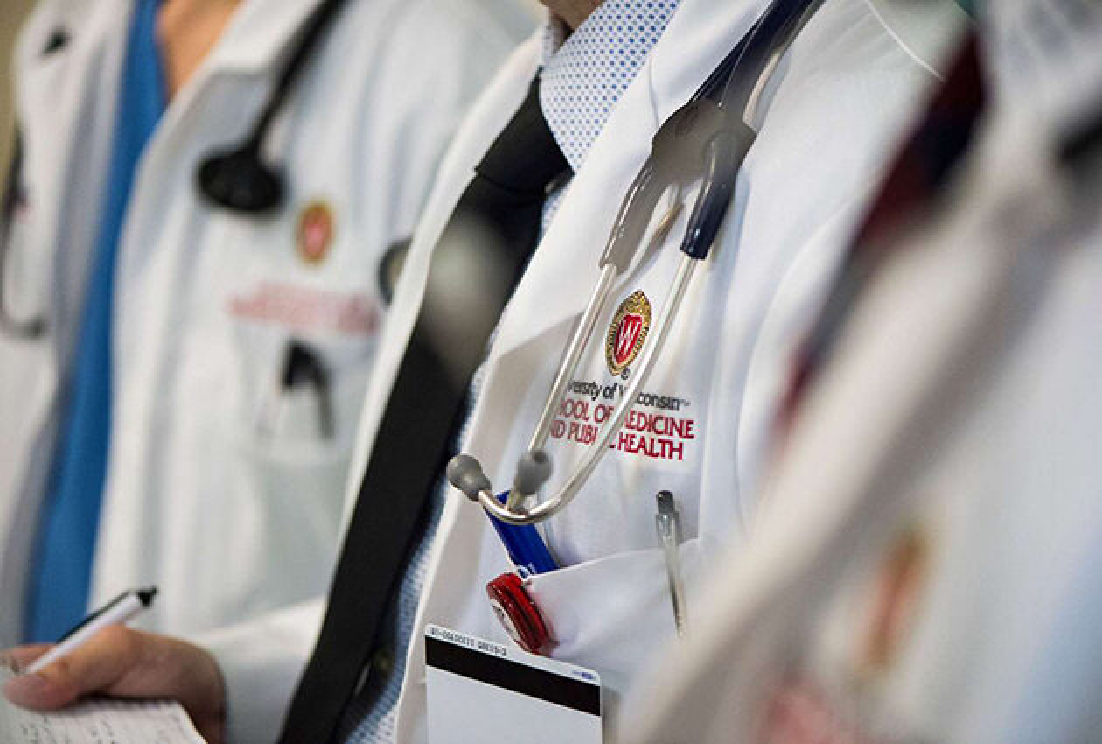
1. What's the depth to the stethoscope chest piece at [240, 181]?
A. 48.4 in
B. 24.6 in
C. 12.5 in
A
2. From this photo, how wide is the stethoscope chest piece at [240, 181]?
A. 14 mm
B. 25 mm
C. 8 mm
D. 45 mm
D
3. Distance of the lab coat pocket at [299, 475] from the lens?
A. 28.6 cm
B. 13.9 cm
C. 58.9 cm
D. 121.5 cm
D
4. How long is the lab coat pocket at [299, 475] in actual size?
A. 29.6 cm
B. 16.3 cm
B
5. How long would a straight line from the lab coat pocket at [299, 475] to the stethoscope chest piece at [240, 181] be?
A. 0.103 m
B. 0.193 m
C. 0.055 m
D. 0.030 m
B
